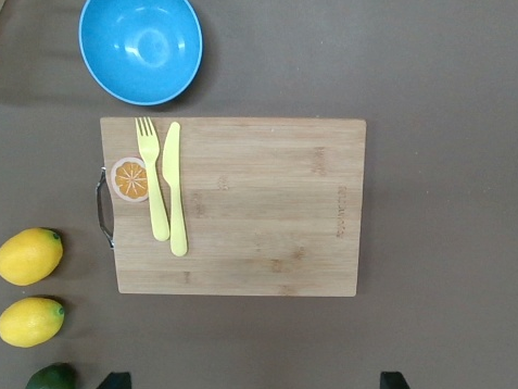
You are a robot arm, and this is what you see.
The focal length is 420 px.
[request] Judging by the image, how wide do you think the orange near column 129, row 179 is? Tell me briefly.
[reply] Roughly 4.5 cm.
